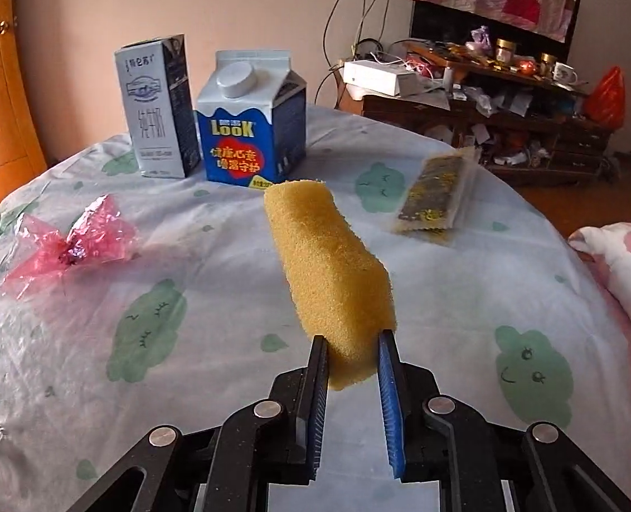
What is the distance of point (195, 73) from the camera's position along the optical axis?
1.402m

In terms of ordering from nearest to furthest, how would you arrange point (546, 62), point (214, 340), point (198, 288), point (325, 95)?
point (214, 340), point (198, 288), point (546, 62), point (325, 95)

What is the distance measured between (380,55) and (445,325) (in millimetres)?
1505

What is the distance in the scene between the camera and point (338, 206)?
0.851 feet

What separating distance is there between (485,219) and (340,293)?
0.175m

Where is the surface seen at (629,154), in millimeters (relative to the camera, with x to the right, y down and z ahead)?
(2618, -885, 1899)

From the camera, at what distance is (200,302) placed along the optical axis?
0.195 metres

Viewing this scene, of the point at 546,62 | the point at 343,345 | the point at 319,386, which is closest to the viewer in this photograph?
the point at 319,386

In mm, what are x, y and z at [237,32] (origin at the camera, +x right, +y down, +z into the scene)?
(-376, -1006, 1296)

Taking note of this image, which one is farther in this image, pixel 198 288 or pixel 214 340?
pixel 198 288

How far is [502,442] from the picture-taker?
0.063 meters

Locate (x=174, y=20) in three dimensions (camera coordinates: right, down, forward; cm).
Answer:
(-67.2, -106.2, 120.0)

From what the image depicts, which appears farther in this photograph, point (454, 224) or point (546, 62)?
point (546, 62)

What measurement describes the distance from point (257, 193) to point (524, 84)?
61.36 inches

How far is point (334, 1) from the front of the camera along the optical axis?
1239 millimetres

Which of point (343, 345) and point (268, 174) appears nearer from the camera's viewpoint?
point (343, 345)

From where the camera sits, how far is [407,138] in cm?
34.6

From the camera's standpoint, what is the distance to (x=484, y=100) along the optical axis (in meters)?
1.170

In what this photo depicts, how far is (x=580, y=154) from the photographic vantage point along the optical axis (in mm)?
1383

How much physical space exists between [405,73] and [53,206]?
1156 millimetres

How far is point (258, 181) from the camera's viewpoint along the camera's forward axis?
28.2 centimetres

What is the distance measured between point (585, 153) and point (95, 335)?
2.075 metres

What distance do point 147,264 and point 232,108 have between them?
0.436ft
